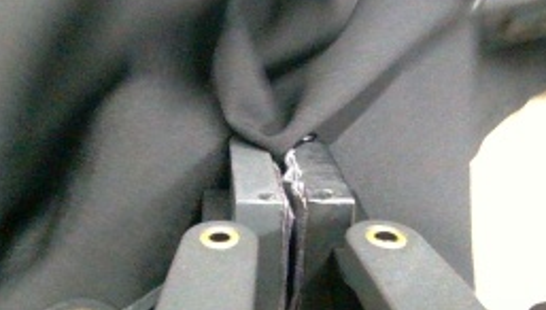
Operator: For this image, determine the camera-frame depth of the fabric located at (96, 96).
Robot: approximately 115 millimeters
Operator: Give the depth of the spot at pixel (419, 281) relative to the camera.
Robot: approximately 67 millimeters
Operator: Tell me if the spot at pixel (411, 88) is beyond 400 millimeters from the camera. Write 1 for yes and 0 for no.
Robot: 0
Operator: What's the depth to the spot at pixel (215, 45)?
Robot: approximately 133 millimeters
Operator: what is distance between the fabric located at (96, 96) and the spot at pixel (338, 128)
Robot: approximately 70 millimeters
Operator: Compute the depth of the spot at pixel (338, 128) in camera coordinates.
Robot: approximately 141 millimeters
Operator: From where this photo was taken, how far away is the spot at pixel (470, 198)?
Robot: approximately 151 millimeters
